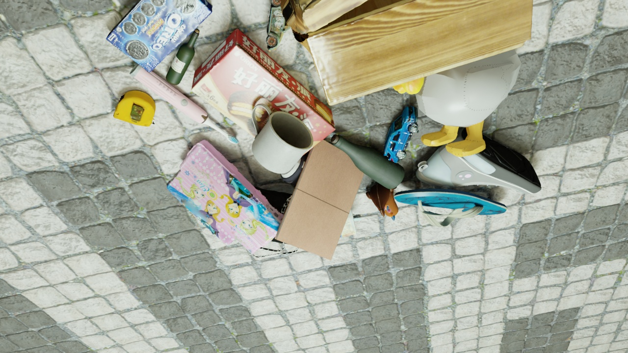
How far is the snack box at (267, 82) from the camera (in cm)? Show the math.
Opposite edges: (213, 50), (317, 143)
Real size parallel to the image plane ≈ 24.0 cm
Apparent size = √((317 − 213)² + (143 − 50)²) = 140 px
Focal length ≈ 450 px
Depth = focal length × real size ÷ apparent size = 450 × 24.0 ÷ 140 = 77.1 cm
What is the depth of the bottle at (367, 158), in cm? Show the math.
Opposite edges: (331, 138), (401, 182)
Real size parallel to the image plane ≈ 16.5 cm
Apparent size = √((401 − 331)² + (182 − 138)²) = 83 px
Depth = focal length × real size ÷ apparent size = 450 × 16.5 ÷ 83 = 89.5 cm
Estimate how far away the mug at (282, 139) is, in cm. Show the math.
Opposite edges: (299, 119), (265, 169)
Real size parallel to the image plane ≈ 10.0 cm
Apparent size = √((299 − 265)² + (169 − 119)²) = 60 px
Depth = focal length × real size ÷ apparent size = 450 × 10.0 ÷ 60 = 75.0 cm
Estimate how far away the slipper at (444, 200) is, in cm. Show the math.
Opposite edges: (403, 203), (501, 203)
Real size parallel to the image plane ≈ 21.2 cm
Apparent size = 501 − 403 = 98 px
Depth = focal length × real size ÷ apparent size = 450 × 21.2 ÷ 98 = 97.3 cm
